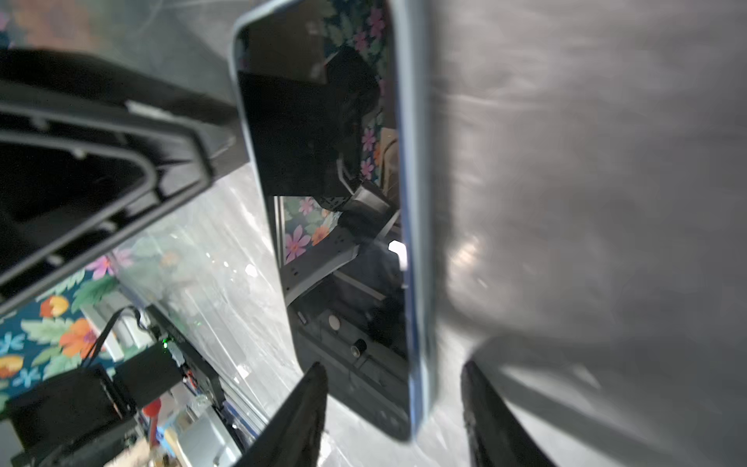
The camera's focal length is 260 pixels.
The distance from the fingertips to the phone seen at 330,60 is 9.8 cm.
